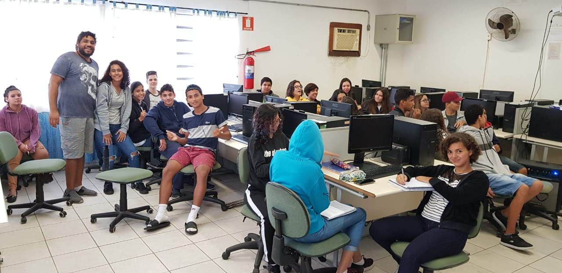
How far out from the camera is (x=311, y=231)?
2.36 metres

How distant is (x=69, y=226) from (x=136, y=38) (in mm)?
2752

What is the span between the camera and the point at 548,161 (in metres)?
5.16

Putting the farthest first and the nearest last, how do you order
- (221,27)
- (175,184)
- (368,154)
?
(221,27)
(175,184)
(368,154)

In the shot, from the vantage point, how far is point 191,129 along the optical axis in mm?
4027

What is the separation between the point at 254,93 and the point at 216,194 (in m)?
1.48

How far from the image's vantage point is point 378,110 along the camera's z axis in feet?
16.5

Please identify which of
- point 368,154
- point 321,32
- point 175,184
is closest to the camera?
point 368,154

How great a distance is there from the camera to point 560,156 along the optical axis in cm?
509

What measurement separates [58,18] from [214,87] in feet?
7.08

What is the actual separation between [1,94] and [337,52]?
199 inches

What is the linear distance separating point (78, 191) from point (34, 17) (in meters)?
2.11

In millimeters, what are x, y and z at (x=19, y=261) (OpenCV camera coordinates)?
(-1828, 875, 2936)

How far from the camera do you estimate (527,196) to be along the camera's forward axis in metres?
3.53

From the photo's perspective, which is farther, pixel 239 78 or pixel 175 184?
pixel 239 78

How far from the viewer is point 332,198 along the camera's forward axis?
3080 millimetres

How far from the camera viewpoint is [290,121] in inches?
148

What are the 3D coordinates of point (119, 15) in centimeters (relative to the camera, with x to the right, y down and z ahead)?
(-203, -152, 526)

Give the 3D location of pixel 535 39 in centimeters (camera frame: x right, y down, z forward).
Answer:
(374, -143, 617)

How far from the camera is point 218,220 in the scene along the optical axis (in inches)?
149

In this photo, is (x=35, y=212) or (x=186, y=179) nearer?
(x=35, y=212)

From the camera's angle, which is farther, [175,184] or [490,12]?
[490,12]

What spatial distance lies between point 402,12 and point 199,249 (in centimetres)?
643
